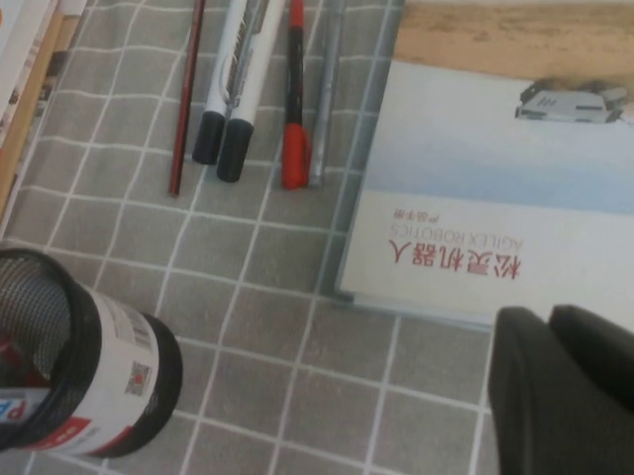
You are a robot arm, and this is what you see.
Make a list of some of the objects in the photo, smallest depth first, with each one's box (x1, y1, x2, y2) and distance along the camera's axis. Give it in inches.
black mesh pen holder: [0, 249, 182, 457], 11.0 in
white book: [339, 3, 634, 330], 12.1 in
red and black marker: [281, 0, 310, 190], 14.0 in
white marker with black cap: [217, 0, 285, 183], 14.8 in
white marker with black cap: [192, 0, 249, 164], 14.9 in
gray pen: [308, 0, 346, 188], 15.3 in

